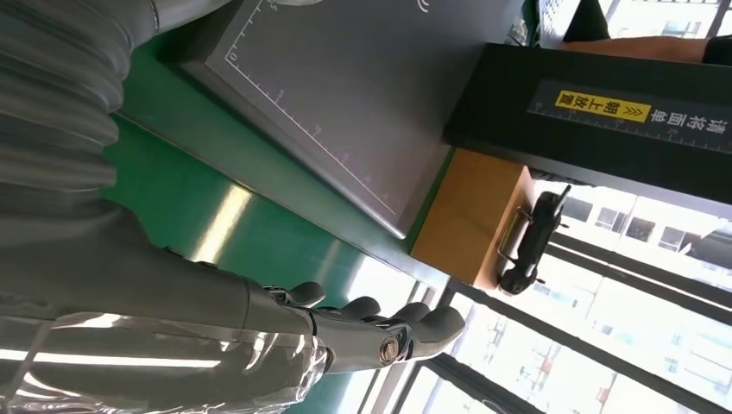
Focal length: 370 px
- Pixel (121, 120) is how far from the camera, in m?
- 0.224 metres
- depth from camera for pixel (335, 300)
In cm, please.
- 49.0 centimetres
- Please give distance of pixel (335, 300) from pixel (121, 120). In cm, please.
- 33.5 centimetres
